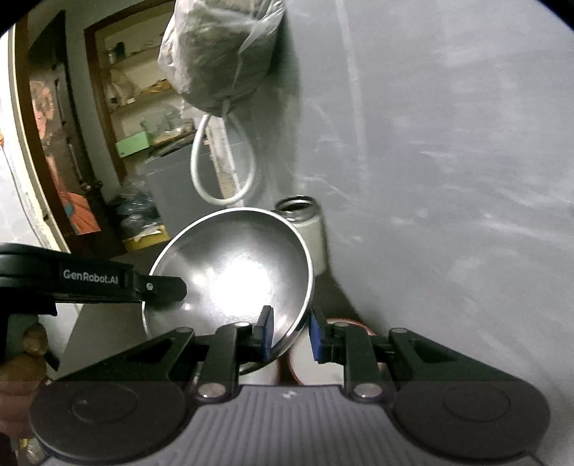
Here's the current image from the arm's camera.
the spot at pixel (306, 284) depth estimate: 154 millimetres.
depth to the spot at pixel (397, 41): 106 millimetres.
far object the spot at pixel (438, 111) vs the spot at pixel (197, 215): The spot at pixel (197, 215).
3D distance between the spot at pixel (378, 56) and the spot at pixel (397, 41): 23 millimetres.
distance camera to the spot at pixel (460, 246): 120 millimetres.
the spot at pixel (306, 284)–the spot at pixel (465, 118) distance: 122 millimetres.
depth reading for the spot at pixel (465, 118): 90 millimetres.
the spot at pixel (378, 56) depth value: 128 millimetres.
